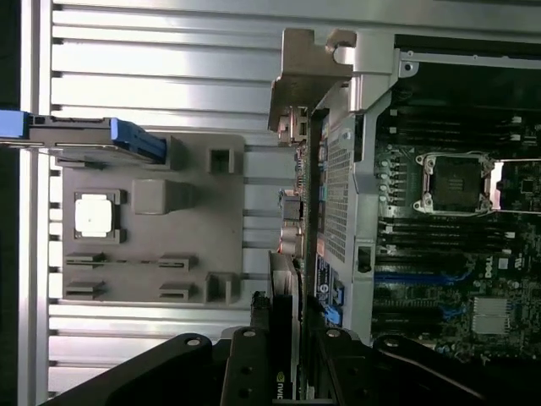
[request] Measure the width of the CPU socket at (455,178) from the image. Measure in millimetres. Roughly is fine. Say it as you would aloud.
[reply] Eighty-one millimetres
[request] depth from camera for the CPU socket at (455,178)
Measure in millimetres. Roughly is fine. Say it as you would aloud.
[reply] Three hundred ninety-nine millimetres
